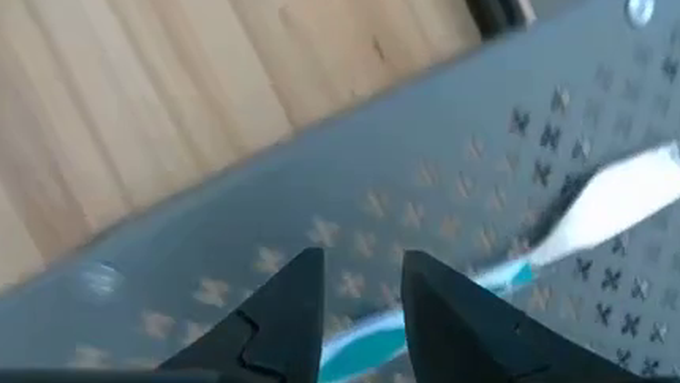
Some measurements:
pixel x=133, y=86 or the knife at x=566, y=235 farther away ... pixel x=133, y=86
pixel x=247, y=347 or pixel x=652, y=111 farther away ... pixel x=652, y=111
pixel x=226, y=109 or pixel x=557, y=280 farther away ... pixel x=226, y=109
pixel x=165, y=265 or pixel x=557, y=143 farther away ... pixel x=557, y=143
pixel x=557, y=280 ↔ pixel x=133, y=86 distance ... 0.22 m
